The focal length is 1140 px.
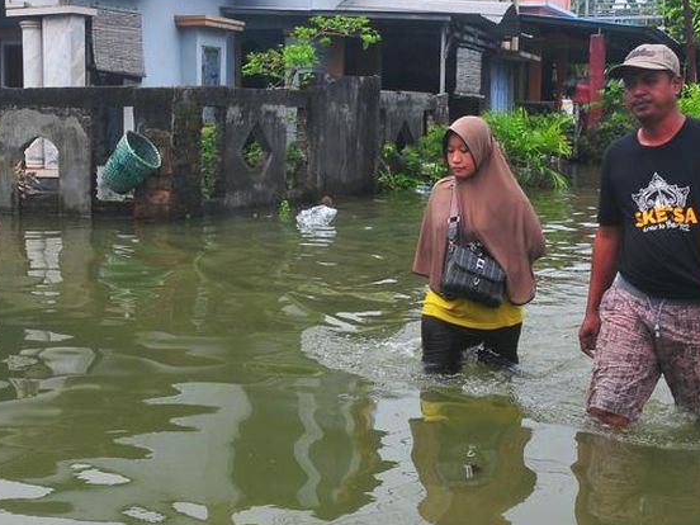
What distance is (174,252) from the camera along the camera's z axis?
10791mm

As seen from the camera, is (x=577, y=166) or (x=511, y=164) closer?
(x=511, y=164)

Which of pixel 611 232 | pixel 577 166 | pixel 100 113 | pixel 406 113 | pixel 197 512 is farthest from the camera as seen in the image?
pixel 577 166

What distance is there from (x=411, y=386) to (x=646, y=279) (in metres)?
1.65

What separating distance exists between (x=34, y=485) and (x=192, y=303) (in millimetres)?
3918

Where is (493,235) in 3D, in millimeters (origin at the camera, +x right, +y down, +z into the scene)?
(729, -142, 5938)

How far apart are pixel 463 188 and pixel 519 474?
68.3 inches

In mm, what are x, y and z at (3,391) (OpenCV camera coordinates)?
(-1794, 669, 5802)

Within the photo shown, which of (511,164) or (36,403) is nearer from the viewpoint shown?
(36,403)

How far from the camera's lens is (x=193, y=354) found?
677 cm

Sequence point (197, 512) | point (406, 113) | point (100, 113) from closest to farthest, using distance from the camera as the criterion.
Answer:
1. point (197, 512)
2. point (100, 113)
3. point (406, 113)

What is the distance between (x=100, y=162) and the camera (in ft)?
44.2

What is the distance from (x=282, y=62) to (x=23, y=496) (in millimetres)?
14692

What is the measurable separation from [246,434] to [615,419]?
162cm

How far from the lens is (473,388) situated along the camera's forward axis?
6145mm

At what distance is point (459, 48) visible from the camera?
809 inches

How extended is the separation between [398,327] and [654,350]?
9.65ft

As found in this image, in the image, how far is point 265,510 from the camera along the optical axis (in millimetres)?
4307

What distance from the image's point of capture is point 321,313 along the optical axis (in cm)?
815

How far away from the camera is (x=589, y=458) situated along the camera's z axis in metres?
5.03

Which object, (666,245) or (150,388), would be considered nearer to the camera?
(666,245)

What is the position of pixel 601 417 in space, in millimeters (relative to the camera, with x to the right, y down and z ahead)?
(1080, 669, 5109)

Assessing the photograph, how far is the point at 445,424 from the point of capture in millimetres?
5509
